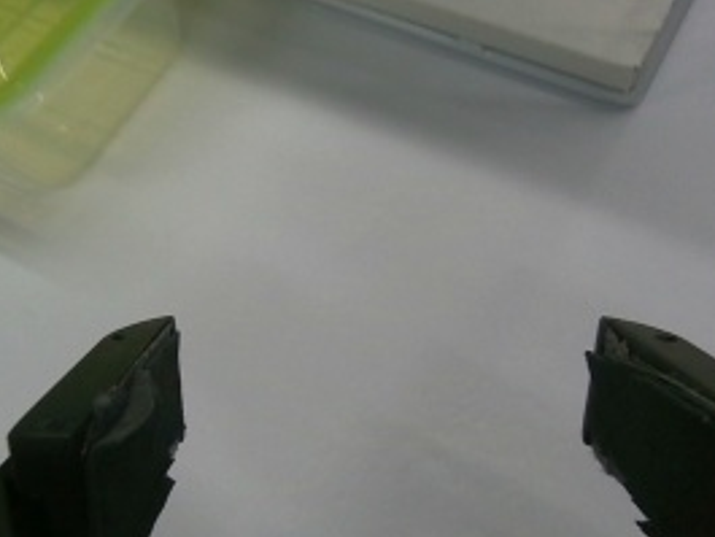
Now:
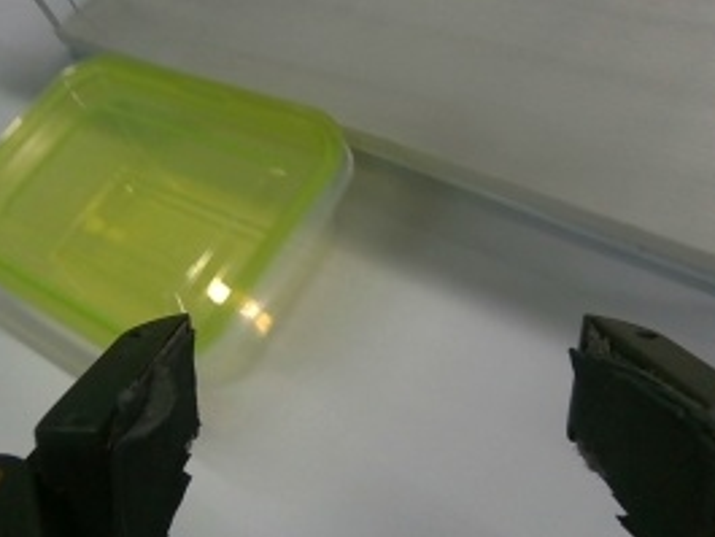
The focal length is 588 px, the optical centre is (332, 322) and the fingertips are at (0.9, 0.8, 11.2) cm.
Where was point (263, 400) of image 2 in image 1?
[94, 202]
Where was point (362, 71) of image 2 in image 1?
out of view
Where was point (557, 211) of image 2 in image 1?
[401, 12]
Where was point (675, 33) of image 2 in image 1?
out of view
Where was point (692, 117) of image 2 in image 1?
out of view
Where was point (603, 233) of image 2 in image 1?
[447, 35]
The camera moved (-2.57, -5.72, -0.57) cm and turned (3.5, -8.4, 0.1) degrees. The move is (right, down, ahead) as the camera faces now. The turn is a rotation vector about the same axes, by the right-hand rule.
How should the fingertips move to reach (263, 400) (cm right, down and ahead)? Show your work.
In image 1: (94, 202)
Lens distortion: small
With the camera's turn undone = (94, 202) rotated by (-3.5, 8.4, -0.1) degrees = (191, 244)
Disparity in y = 244 − 400 = -156 px
Pixels from centre = 244 − 322 = -78 px
Depth = (focal length × move down − pixels from centre × move ahead) ÷ disparity = (588 × (-5.72) − (-78) × (-0.57)) ÷ (-156) = (-3363.36 − 44.46) ÷ (-156) = -3407.82 ÷ (-156) = 21.8 cm
Right of the camera = (x − centre x) × depth ÷ focal length = (263 − 332) × 21.8 ÷ 588 = -2.6 cm
Down from the camera = (y − centre y) × depth ÷ focal length = (400 − 322) × 21.8 ÷ 588 = 2.9 cm
From the fingertips = (right, down, depth) − fingertips = (-2.6, 2.9, 21.8) − (0.9, 0.8, 11.2) = (-3.5, 2.1, 10.6) cm
If I closed now, would that point be between the fingertips? no
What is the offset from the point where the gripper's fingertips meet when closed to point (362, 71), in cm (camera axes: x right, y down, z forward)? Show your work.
In image 1: out of view, so can't triangulate
Estimated depth ≈ 26.2 cm
Right of the camera = (x − centre x) × depth ÷ focal length = (362 − 332) × 26.2 ÷ 588 = 1.3 cm
Down from the camera = (y − centre y) × depth ÷ focal length = (71 − 322) × 26.2 ÷ 588 = -11.2 cm
From the fingertips = (right, down, depth) − fingertips = (1.3, -11.2, 26.2) − (0.9, 0.8, 11.2) = (0.4, -12.0, 15.0) cm
If I closed now, would that point be between the fingertips? no
